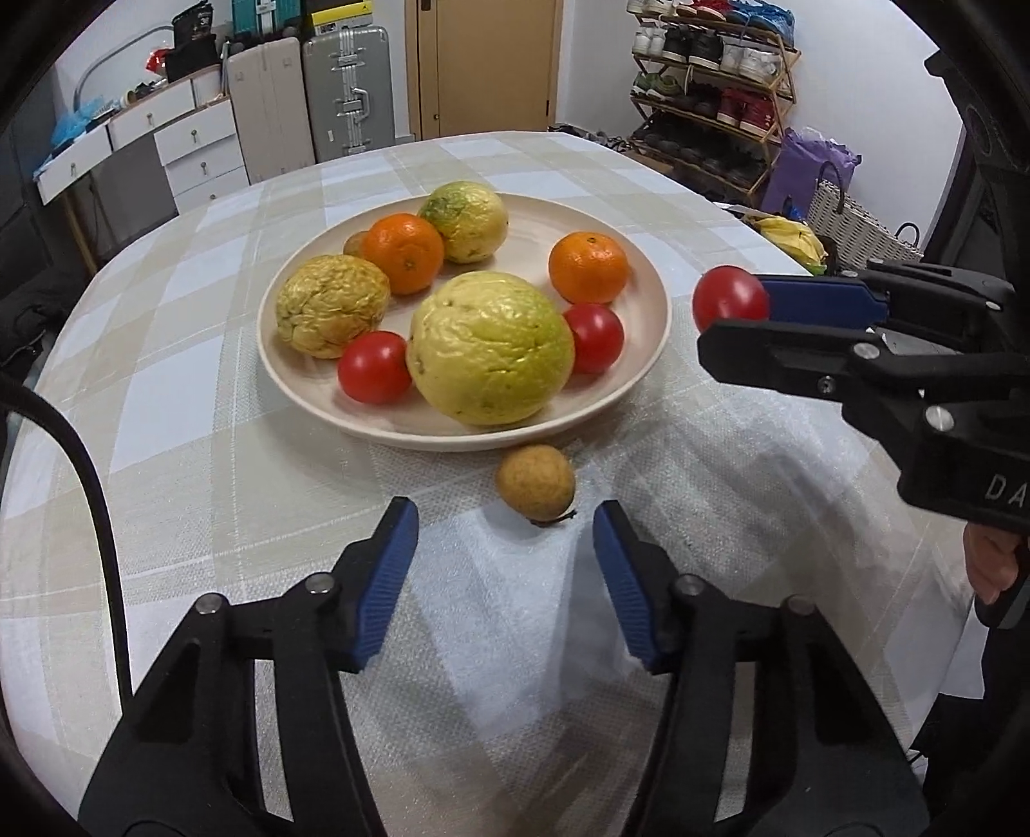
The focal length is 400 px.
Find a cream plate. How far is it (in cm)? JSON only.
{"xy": [409, 422], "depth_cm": 17.6}
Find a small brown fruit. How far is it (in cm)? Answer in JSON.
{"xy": [534, 478], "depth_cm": 13.9}
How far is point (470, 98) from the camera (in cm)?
243.3
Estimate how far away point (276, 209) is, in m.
0.357
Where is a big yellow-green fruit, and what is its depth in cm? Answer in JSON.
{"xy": [491, 353], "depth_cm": 13.5}
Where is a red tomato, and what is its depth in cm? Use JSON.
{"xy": [599, 335], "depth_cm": 17.7}
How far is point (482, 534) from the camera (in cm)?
15.1
